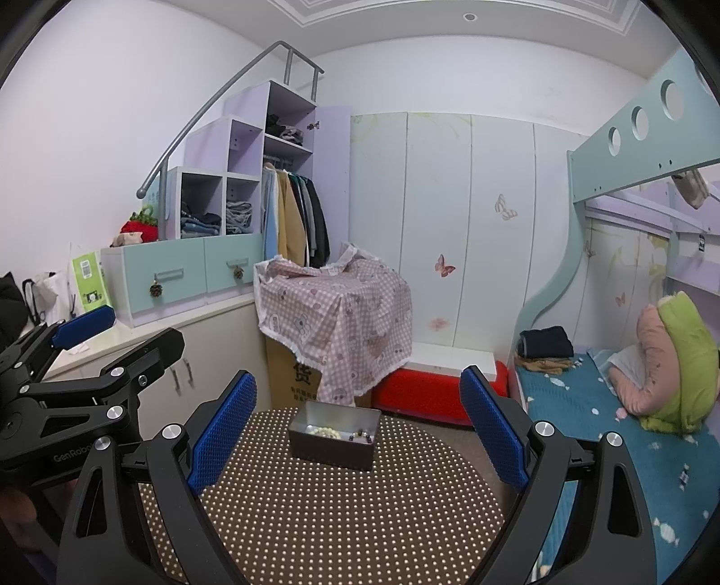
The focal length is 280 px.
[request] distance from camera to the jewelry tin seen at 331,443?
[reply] Around 39.6 cm.
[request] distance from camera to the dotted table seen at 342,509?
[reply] Around 32.0 cm.
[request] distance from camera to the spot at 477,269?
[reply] Around 153.7 cm.
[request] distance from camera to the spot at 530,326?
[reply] Around 143.3 cm.
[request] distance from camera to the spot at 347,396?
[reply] Around 108.0 cm.
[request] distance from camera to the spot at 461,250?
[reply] Around 155.2 cm.
